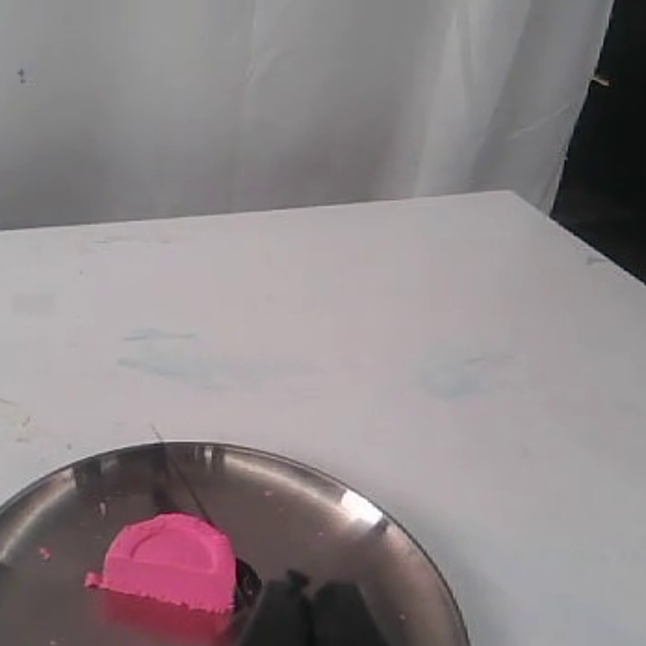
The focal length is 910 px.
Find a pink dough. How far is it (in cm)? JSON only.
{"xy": [173, 557], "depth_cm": 46.4}
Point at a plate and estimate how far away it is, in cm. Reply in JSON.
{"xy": [25, 635], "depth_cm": 44.1}
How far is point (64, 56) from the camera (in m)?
0.78
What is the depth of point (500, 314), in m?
0.82
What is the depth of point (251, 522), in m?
0.53
